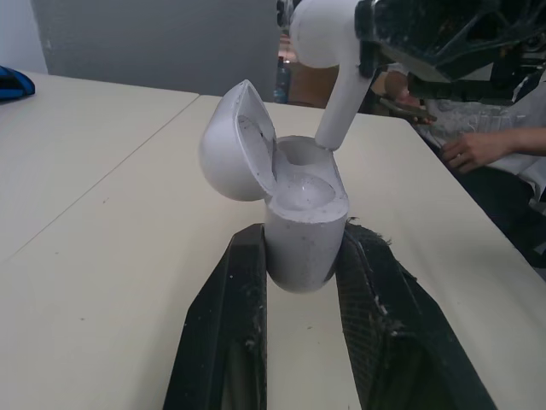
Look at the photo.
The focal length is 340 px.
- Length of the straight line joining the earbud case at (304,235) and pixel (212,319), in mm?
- Around 27 mm.
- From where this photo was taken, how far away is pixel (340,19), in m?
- The camera is 0.066 m from pixel (340,19).
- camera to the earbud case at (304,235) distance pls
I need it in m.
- Depth: 0.075 m.
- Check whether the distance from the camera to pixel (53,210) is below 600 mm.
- yes
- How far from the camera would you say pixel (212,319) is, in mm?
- Close to 62 mm.
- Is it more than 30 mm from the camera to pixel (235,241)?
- yes
